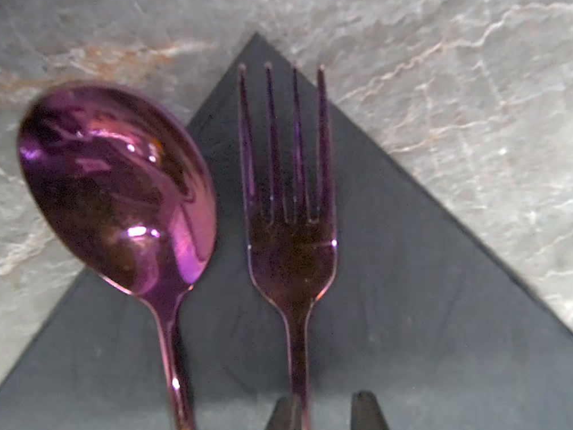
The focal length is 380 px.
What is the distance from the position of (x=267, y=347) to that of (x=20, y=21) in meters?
0.099

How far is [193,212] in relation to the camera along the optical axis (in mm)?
89

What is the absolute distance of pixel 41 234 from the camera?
0.108 meters

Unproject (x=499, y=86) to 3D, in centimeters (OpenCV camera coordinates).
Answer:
(5.6, -3.2, 9.6)

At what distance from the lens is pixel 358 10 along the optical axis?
9.3 centimetres

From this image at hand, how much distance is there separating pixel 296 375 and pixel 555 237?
0.083m

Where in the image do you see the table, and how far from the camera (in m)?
(534,41), 0.093 m

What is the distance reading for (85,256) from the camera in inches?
3.65

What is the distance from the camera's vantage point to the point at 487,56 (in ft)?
0.309

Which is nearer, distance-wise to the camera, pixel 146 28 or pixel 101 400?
pixel 146 28

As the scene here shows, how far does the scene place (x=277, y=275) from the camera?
10.3 centimetres

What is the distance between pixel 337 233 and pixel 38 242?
0.079m

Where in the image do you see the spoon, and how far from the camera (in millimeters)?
(119,183), 82 millimeters

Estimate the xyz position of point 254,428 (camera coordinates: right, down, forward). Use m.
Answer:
(-0.009, 0.059, 0.117)

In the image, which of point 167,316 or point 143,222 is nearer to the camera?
point 143,222

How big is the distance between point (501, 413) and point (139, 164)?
0.122 meters

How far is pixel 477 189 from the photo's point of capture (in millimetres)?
102

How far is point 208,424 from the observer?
117 millimetres

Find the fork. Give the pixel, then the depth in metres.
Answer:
[292,243], 0.101 metres
